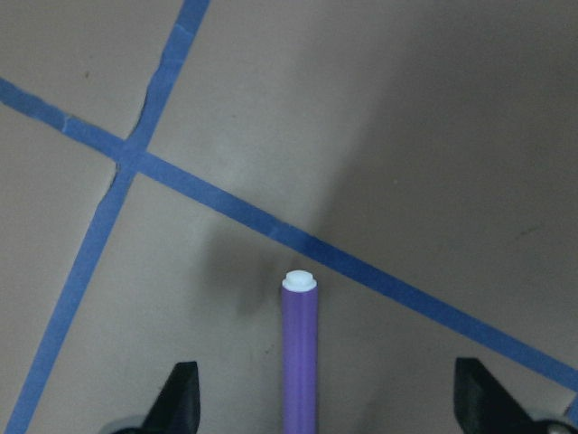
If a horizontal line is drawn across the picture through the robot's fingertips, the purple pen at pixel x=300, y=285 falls above it.
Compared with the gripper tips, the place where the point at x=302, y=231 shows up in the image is higher.
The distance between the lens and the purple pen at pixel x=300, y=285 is 0.185 m.
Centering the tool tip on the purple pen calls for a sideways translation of 0.009 m left.
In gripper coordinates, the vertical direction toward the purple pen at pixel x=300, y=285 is up.
